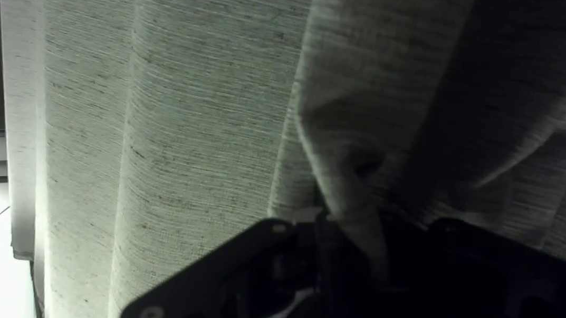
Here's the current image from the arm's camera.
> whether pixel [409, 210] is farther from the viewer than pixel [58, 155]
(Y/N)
N
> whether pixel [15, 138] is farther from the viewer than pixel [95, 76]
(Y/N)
Y
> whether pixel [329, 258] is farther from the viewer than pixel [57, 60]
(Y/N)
N
